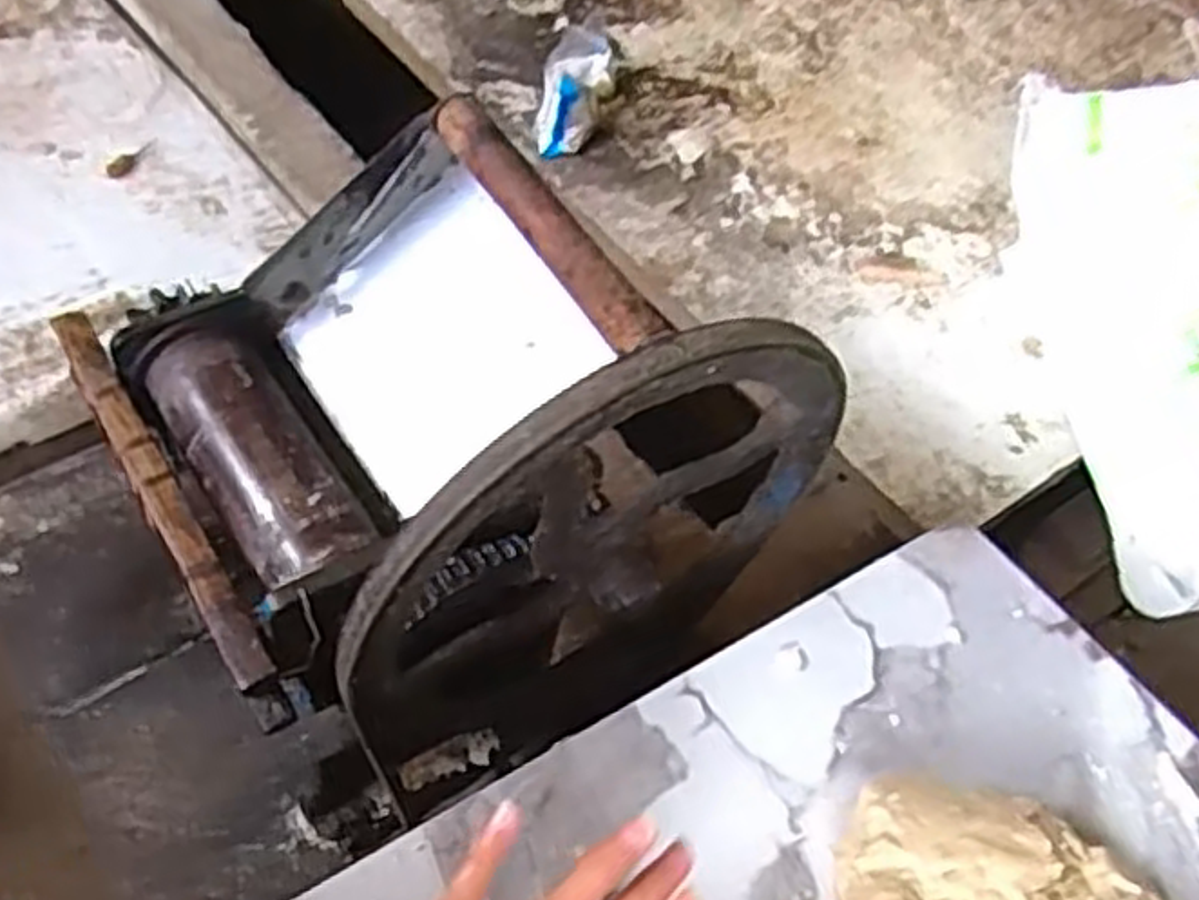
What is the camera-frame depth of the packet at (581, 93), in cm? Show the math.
Edge pixels: (586, 26), (562, 158)
Physical size parallel to the image plane ≈ 11.8 cm
Size in pixels = √((586 − 562)² + (158 − 26)²) = 134 px
Focal length ≈ 1130 px
Depth = focal length × physical size / size in pixels = 1130 × 11.8 / 134 = 99.5 cm
